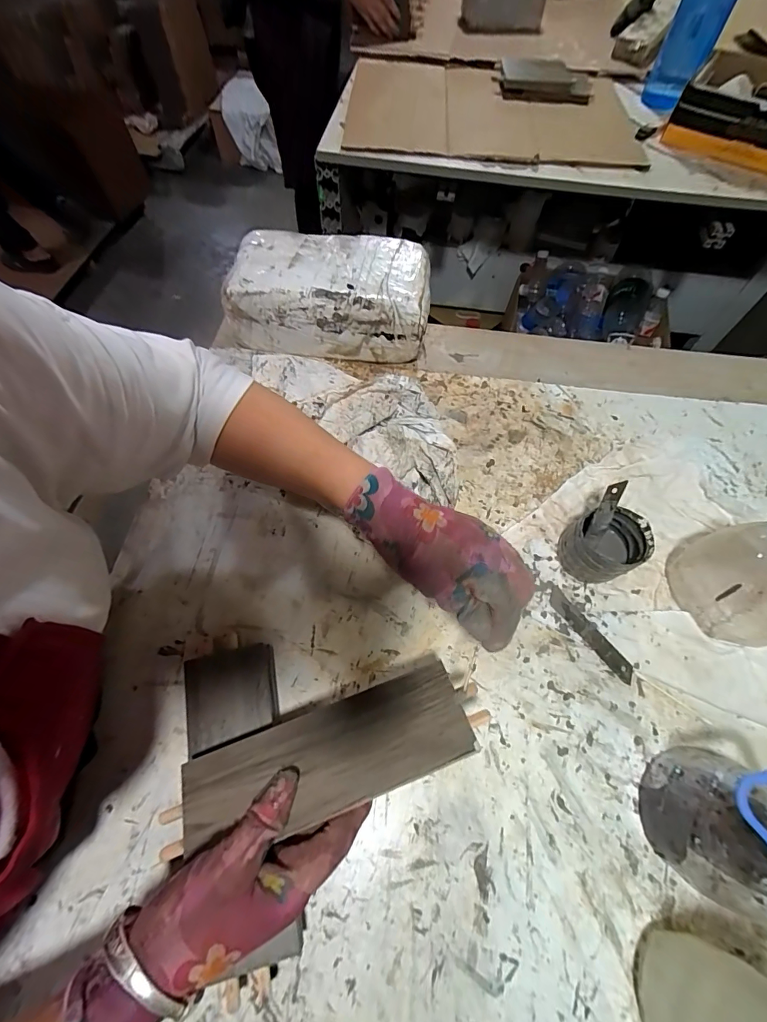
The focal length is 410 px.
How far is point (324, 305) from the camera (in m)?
0.478
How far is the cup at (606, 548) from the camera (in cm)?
39.9
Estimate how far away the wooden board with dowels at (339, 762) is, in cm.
28.9
